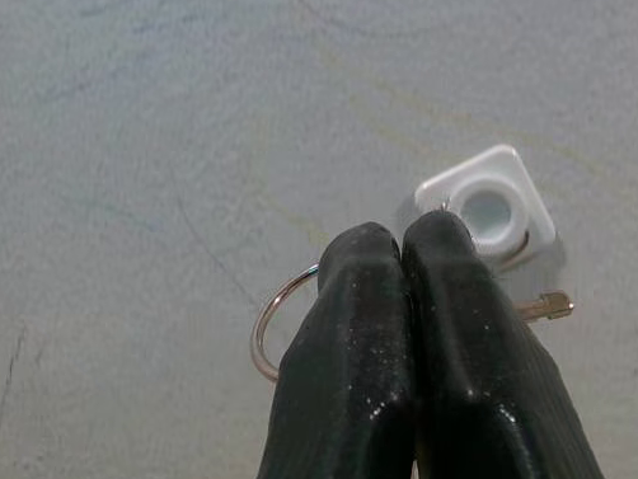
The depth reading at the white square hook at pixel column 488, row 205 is 18 centimetres.
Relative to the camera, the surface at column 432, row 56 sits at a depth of 18 centimetres.
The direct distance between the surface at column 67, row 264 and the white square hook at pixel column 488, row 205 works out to 17 centimetres.
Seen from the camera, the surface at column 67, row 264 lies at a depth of 22 centimetres.
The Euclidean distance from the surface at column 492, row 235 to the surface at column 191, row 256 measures 12 centimetres.
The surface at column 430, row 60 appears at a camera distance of 18 centimetres.
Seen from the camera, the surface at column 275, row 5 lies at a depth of 19 centimetres.
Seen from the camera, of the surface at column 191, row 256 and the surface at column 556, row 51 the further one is the surface at column 191, row 256.
